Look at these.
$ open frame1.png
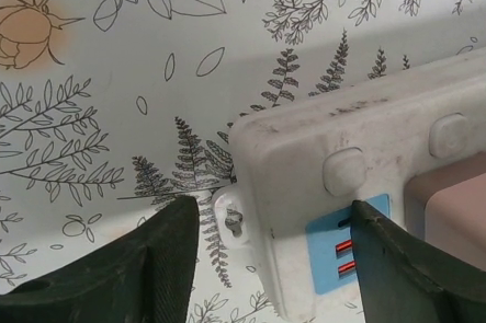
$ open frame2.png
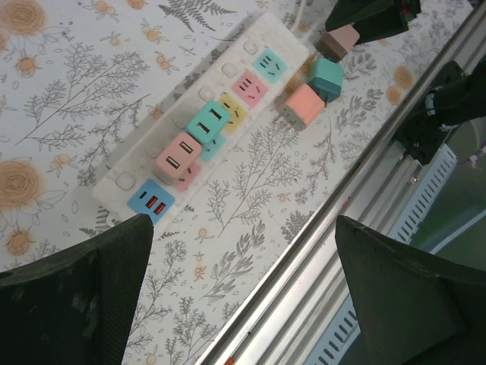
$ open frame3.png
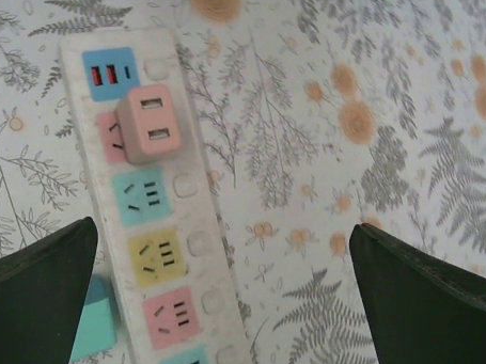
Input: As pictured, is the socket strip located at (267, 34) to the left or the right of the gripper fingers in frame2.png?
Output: Right.
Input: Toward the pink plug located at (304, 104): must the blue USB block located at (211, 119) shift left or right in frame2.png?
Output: Right.
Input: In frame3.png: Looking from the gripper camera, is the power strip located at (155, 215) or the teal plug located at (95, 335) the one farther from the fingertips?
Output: The teal plug.
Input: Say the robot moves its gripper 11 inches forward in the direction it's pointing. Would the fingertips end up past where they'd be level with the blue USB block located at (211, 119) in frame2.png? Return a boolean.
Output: True
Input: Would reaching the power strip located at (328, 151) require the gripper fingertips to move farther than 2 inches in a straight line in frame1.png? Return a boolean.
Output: False
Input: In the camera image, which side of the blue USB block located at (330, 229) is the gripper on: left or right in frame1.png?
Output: Left.
